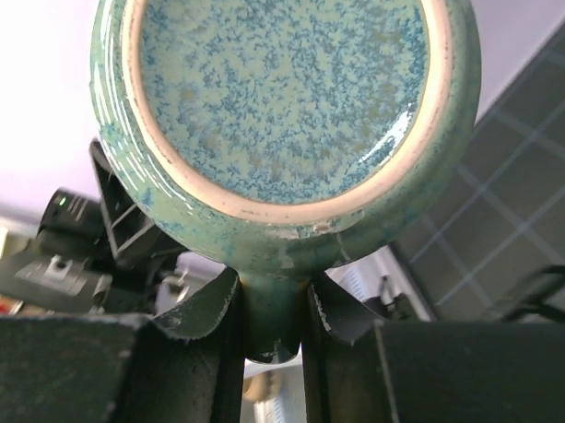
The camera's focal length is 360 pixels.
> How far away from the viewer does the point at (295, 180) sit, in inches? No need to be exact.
3 inches, roughly.
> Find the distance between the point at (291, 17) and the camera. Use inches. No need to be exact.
Looks like 3 inches.
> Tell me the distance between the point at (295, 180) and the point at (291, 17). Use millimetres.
About 37 millimetres apart.
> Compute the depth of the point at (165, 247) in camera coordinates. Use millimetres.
Close to 278 millimetres.
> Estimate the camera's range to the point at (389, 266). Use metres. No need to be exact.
That's 0.73 metres.
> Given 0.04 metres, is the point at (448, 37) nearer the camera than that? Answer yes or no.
no
